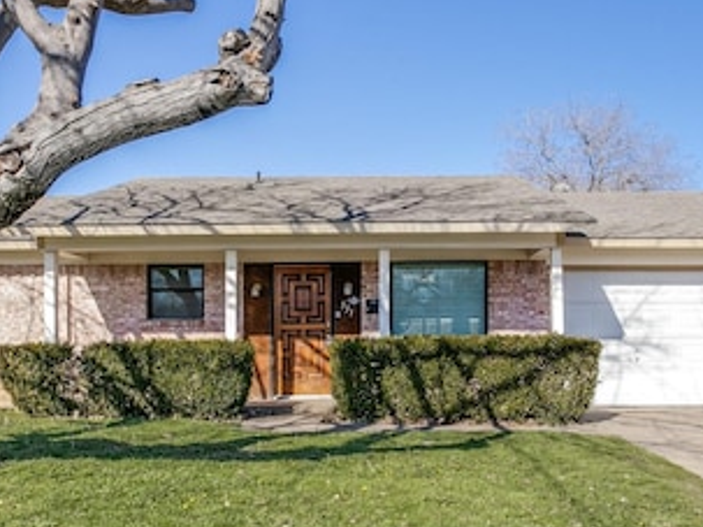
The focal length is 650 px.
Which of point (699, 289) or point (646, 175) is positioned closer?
point (699, 289)

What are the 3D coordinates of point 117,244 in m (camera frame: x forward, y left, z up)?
(10.05, 3.52, 0.23)

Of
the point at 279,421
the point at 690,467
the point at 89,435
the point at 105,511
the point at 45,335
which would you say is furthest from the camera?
the point at 45,335

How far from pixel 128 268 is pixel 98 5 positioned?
20.3 feet

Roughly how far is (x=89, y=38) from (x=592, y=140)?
27495 mm

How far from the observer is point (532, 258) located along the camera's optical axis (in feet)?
35.5

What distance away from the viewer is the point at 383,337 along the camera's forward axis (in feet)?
28.9

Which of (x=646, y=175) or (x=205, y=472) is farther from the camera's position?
(x=646, y=175)

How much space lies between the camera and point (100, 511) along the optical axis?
4037 mm

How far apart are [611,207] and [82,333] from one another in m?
9.96

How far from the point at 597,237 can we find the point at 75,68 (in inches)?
320

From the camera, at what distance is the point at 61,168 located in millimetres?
4516

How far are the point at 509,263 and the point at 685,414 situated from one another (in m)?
3.59

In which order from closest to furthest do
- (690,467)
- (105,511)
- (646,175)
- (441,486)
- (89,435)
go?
(105,511) < (441,486) < (690,467) < (89,435) < (646,175)

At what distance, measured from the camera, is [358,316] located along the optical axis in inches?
432

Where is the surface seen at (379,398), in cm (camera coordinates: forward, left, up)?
(855, -37, -182)

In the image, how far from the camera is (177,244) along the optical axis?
1013 cm

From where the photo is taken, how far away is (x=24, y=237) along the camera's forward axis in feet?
33.2

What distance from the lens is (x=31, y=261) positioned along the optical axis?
11.0m

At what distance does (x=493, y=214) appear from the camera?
32.4ft

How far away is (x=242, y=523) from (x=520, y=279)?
26.2 feet

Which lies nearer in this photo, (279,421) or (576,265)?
(279,421)

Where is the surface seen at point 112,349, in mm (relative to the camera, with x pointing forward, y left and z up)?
(8678, 3162, -1173)
